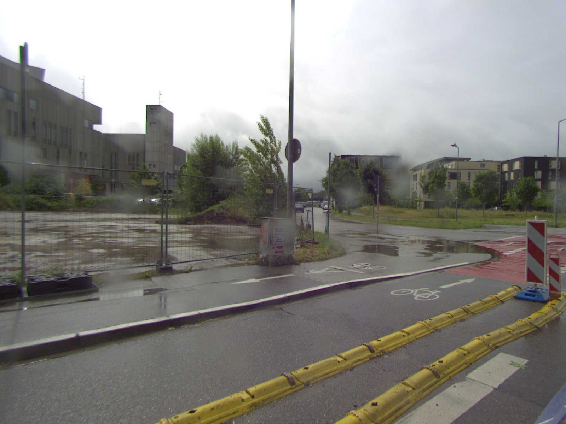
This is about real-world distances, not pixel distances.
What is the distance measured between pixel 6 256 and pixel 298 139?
7927 millimetres

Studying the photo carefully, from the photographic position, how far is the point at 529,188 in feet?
183

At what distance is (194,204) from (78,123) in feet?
200

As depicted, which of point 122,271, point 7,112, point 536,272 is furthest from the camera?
point 7,112

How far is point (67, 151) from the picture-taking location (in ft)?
255

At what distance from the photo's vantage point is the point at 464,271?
810 centimetres

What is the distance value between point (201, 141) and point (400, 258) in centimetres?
3304

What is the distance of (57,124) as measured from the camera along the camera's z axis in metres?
74.7

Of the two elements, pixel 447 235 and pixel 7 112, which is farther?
pixel 7 112

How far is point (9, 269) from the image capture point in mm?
7442

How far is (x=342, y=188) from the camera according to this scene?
47.2 m

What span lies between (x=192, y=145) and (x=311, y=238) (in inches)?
1151

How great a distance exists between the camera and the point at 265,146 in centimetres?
2017

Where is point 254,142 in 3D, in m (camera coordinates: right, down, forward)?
(-1.65, -3.91, 20.41)

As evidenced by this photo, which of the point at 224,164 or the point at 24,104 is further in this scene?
the point at 224,164

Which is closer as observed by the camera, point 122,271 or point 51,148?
point 122,271

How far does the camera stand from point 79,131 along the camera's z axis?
81.3 m

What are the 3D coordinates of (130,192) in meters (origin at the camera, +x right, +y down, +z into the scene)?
(-19.08, -2.40, 44.86)

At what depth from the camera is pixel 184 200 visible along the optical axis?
37845mm

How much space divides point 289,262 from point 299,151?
262cm

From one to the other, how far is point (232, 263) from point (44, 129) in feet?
262

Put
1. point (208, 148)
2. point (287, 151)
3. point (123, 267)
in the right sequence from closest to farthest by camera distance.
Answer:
point (123, 267) → point (287, 151) → point (208, 148)

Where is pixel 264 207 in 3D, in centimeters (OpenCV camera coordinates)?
(-116, -29, 2267)
